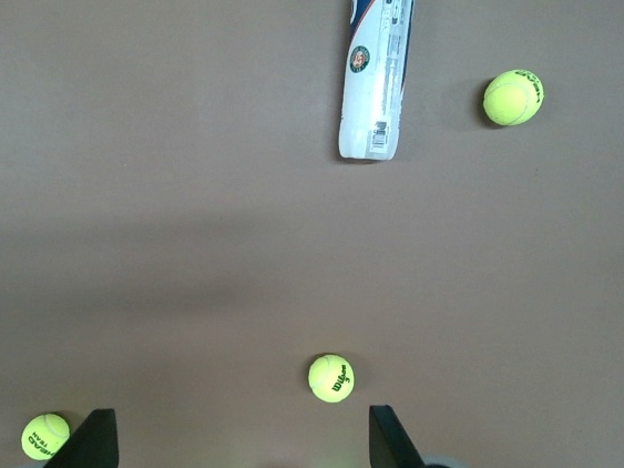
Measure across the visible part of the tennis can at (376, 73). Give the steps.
Real size ≈ 7.2 cm
Edge pixels: (345, 70), (405, 76)
Apparent size = √((405 − 345)² + (76 − 70)²) = 60 px
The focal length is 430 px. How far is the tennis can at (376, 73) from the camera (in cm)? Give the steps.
Depth = focal length × real size / apparent size = 430 × 7.2 / 60 = 51.6 cm
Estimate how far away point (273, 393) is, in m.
0.689
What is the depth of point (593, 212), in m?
0.607
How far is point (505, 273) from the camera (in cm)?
63.2
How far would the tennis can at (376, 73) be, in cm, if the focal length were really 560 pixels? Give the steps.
Depth = focal length × real size / apparent size = 560 × 7.2 / 60 = 67.2 cm
